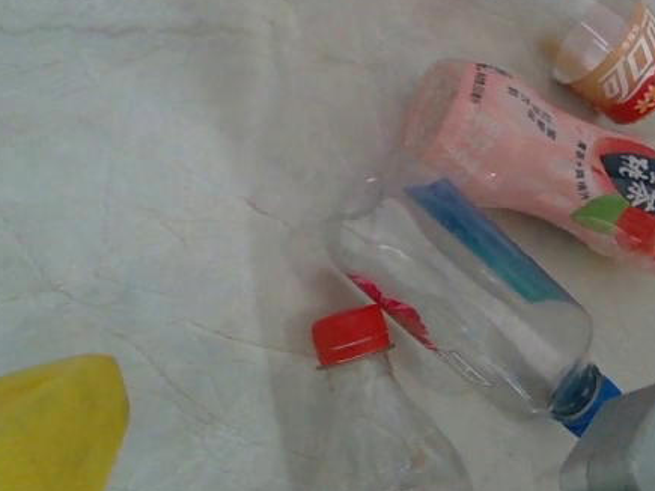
To grab the pink bottle at 560,160, should the gripper move toward the left or right side of the image? -> Right
If this image were split down the middle into two tiles, which tile would lack the red-capped bottle at 621,56, right or left? -> Left
